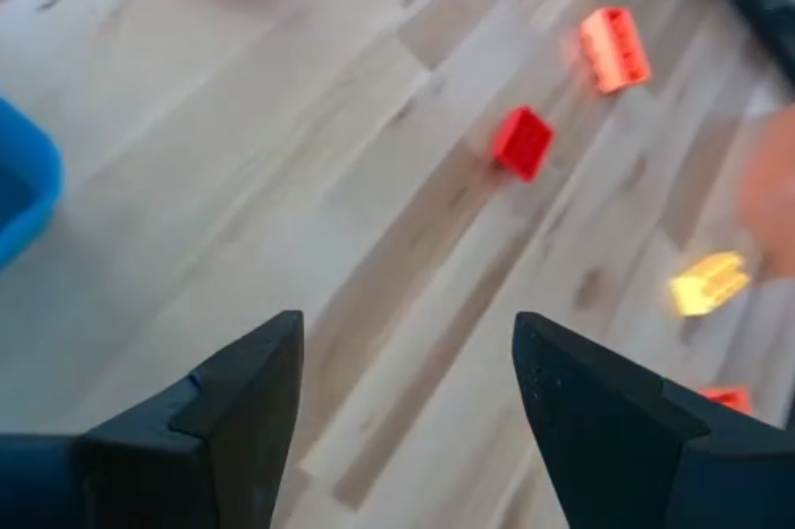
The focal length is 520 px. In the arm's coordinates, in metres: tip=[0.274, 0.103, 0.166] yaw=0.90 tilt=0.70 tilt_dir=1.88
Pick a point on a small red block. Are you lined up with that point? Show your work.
Small red block: at (523, 138)
Going straight down, the gripper lands at: (244, 352)
Offset right in the image ~ 0.181 m
Offset up in the image ~ 0.147 m
Image right, in the arm's axes = (cos(yaw), sin(yaw)) = (cos(0.90), sin(0.90)) = (0.622, 0.783)
Image up, in the arm's axes = (-sin(yaw), cos(yaw)) = (-0.783, 0.622)
Move = offset right * image right + offset up * image up = 0.181 * (0.622, 0.783) + 0.147 * (-0.783, 0.622) = (-0.003, 0.233) m
New position = tip + move = (0.274, 0.103) + (-0.003, 0.233) = (0.271, 0.336) m
Distance to move = sqrt((-0.003)**2 + 0.233**2) = 0.233 m
Lined up (within 0.02 m)? 0.233 >= 0.02, so no
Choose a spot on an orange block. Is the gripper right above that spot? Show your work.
Orange block: at (612, 45)
Going straight down, the gripper lands at: (244, 352)
Offset right in the image ~ 0.281 m
Offset up in the image ~ 0.247 m
Image right, in the arm's axes = (cos(yaw), sin(yaw)) = (cos(0.90), sin(0.90)) = (0.622, 0.783)
Image up, in the arm's axes = (-sin(yaw), cos(yaw)) = (-0.783, 0.622)
Move = offset right * image right + offset up * image up = 0.281 * (0.622, 0.783) + 0.247 * (-0.783, 0.622) = (-0.019, 0.374) m
New position = tip + move = (0.274, 0.103) + (-0.019, 0.374) = (0.255, 0.477) m
Distance to move = sqrt((-0.019)**2 + 0.374**2) = 0.374 m
Lined up (within 0.02 m)? 0.374 >= 0.02, so no
